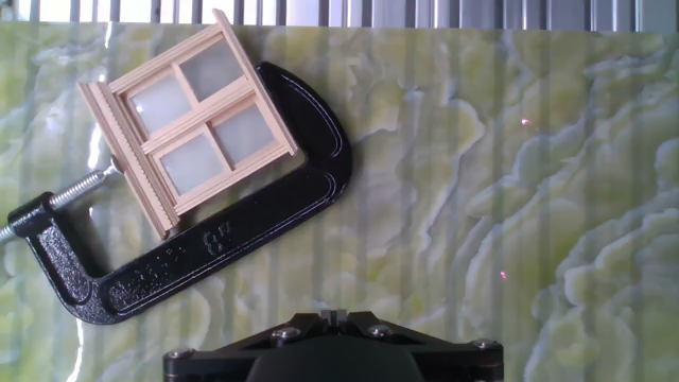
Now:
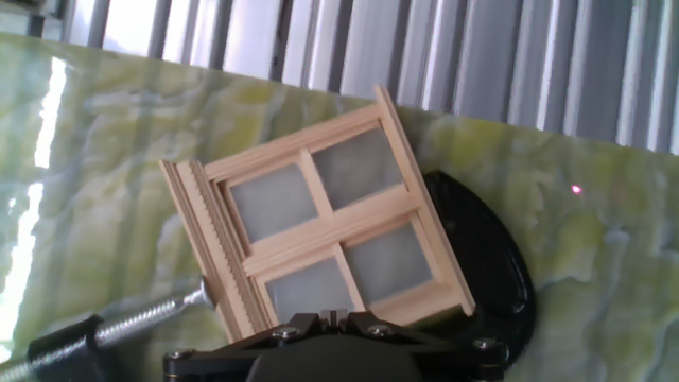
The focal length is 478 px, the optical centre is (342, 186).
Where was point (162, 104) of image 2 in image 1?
[82, 51]
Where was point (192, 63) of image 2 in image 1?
[98, 20]
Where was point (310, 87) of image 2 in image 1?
[179, 22]
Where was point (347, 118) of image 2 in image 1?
[198, 35]
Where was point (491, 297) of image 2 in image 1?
[317, 147]
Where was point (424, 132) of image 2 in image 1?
[264, 41]
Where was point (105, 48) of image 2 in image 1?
[41, 20]
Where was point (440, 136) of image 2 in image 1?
[276, 42]
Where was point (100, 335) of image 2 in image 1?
[53, 202]
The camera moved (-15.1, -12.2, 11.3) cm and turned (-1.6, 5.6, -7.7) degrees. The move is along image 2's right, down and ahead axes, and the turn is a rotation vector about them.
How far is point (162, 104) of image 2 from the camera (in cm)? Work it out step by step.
Match in image 1: (82, 51)
Lens distortion: small
With the camera's turn undone = (82, 51) rotated by (1.6, -5.6, 7.7) degrees = (38, -11)
Disparity in x = 38 - 162 = -124 px
Pixels from centre = 38 - 342 = -304 px
Depth = (focal length · move right - pixels from centre · move ahead) / disparity = (478 · (-15.1) - (-304) · 11.3) / (-124) = (-7217.8 - (-3435.2)) / (-124) = -3782.6 / (-124) = 30.5 cm
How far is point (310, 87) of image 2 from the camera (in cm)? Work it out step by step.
Match in image 1: (179, 22)
Lens distortion: small
With the camera's turn undone = (179, 22) rotated by (1.6, -5.6, 7.7) degrees = (149, -24)
Disparity in x = 149 - 310 = -161 px
Pixels from centre = 149 - 342 = -193 px
Depth = (focal length · move right - pixels from centre · move ahead) / disparity = (478 · (-15.1) - (-193) · 11.3) / (-161) = (-7217.8 - (-2180.9)) / (-161) = -5036.9 / (-161) = 31.3 cm
